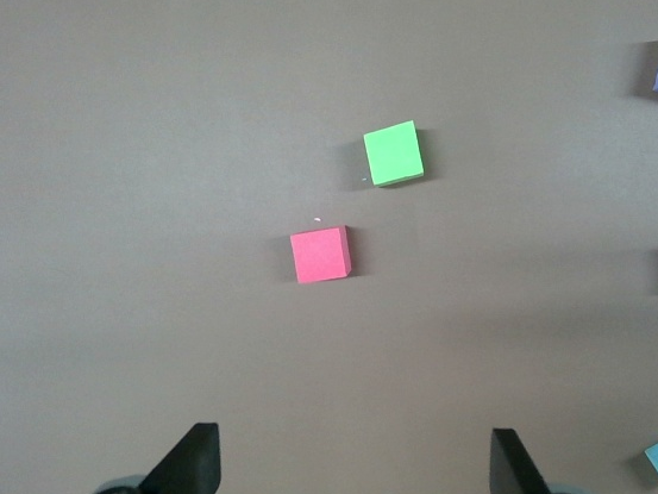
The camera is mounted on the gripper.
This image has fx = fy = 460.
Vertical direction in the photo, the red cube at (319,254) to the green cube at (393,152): up.
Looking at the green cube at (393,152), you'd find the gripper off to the left in this shot.
